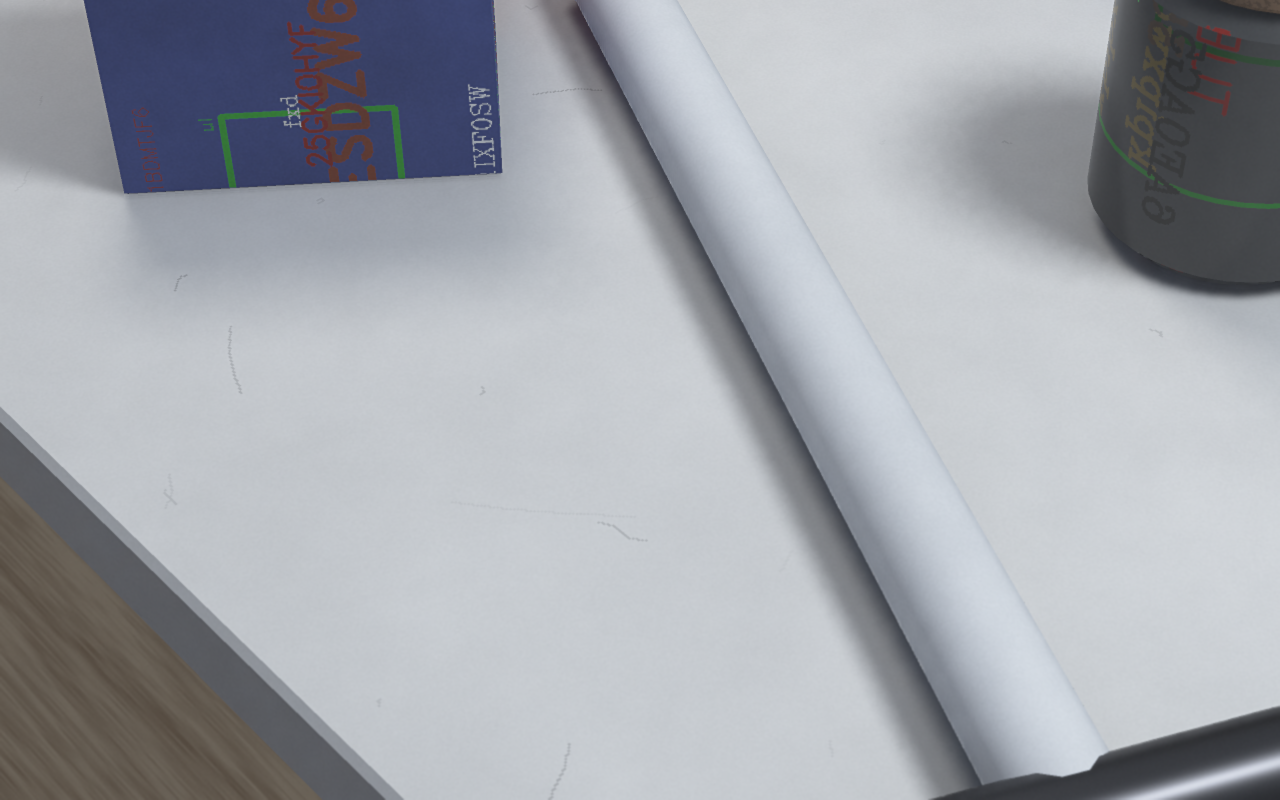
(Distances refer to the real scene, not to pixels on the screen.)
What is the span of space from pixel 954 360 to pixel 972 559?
92 millimetres

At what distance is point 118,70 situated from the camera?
0.583m

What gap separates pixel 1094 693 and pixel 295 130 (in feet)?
0.830

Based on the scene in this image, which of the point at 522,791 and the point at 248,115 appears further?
the point at 248,115

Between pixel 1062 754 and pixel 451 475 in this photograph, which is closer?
pixel 1062 754

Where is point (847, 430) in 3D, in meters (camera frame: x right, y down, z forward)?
(0.046, 0.007, 0.510)

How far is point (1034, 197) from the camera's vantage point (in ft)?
1.985

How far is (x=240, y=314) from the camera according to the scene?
576mm

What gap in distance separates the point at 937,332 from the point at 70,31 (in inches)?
10.65

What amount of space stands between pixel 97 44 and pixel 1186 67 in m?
0.265

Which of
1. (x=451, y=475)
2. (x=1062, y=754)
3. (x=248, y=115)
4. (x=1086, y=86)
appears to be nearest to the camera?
(x=1062, y=754)

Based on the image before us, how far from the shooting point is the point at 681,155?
1.925 ft

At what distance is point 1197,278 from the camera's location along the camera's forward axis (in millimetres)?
578

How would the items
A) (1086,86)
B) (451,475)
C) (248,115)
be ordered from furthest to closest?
1. (1086,86)
2. (248,115)
3. (451,475)

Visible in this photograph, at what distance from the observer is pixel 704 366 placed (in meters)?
0.560

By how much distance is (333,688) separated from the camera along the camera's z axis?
48.9 centimetres

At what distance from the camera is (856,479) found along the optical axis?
19.78 inches

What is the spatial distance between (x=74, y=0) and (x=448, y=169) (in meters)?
0.143

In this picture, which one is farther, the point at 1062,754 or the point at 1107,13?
the point at 1107,13

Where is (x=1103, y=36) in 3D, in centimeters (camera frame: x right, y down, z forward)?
(13.1, -10.3, 65.7)

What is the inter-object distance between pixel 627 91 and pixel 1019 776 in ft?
0.804

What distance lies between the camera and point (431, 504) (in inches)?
20.77

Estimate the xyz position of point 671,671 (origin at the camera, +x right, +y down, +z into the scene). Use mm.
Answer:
(7, 57, 491)
